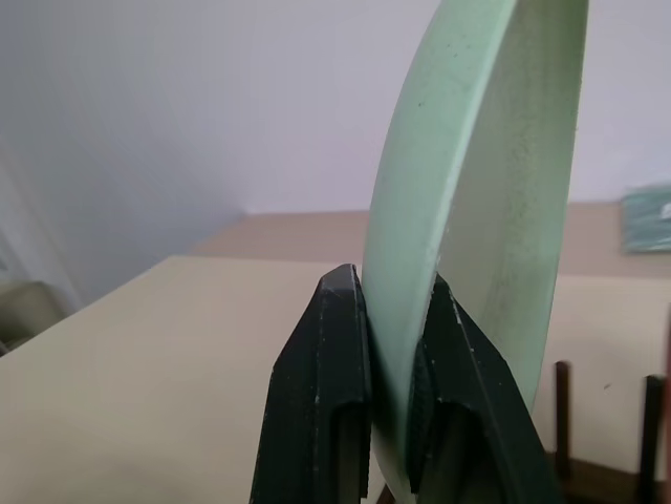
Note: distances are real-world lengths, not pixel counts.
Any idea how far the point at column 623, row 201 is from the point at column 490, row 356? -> 543 mm
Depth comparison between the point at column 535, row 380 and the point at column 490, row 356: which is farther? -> the point at column 535, row 380
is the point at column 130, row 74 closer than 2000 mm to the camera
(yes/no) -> yes
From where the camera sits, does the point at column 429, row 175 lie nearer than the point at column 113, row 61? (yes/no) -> yes
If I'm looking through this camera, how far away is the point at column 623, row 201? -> 489 mm
